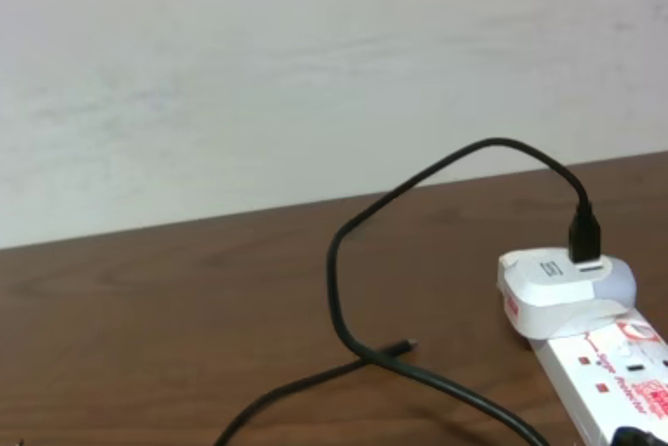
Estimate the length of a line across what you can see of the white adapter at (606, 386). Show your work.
Actual span ~ 6.6 cm
Edges: (569, 414), (664, 344)
Apparent span = sqrt((664 - 569)**2 + (414 - 344)**2) = 118 px
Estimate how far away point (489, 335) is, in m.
0.378
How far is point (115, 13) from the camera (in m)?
0.525
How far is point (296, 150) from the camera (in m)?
0.588
